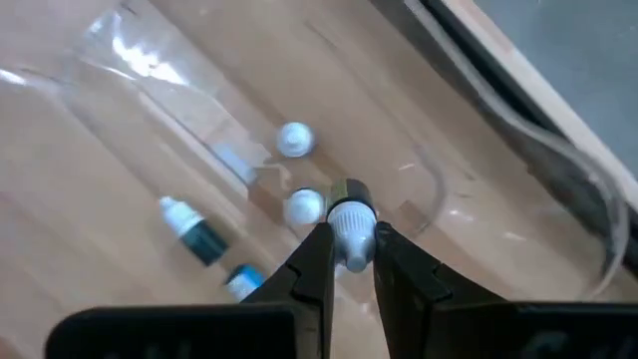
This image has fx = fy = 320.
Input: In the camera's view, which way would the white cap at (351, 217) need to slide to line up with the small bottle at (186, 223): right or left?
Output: Left
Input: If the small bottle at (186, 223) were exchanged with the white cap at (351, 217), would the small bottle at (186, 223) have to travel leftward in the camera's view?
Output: No
